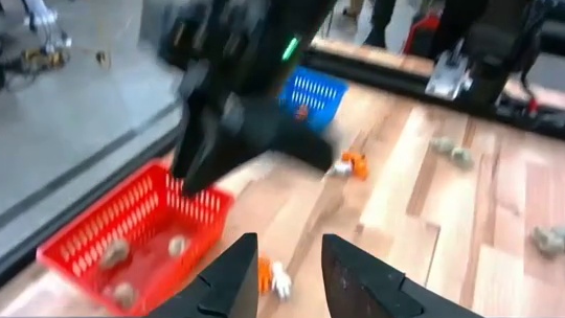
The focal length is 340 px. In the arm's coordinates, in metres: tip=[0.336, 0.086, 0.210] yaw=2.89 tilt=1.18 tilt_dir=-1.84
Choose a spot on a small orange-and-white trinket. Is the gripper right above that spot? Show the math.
Small orange-and-white trinket: at (273, 279)
Where the gripper would land: below the image
Offset right in the image ≈ 0.011 m
Offset up in the image ≈ 0.119 m
Image right, in the arm's axes = (cos(yaw), sin(yaw)) = (cos(2.89), sin(2.89)) = (-0.969, 0.249)
Image up, in the arm's axes = (-sin(yaw), cos(yaw)) = (-0.249, -0.969)
Move = offset right * image right + offset up * image up = 0.011 * (-0.969, 0.249) + 0.119 * (-0.249, -0.969) = (-0.040, -0.113) m
New position = tip + move = (0.336, 0.086) + (-0.040, -0.113) = (0.296, -0.027) m
Length of the move = sqrt((-0.040)^2 + (-0.113)^2) = 0.120 m
Lined up (within 0.02 m)? 0.120 >= 0.02, so no
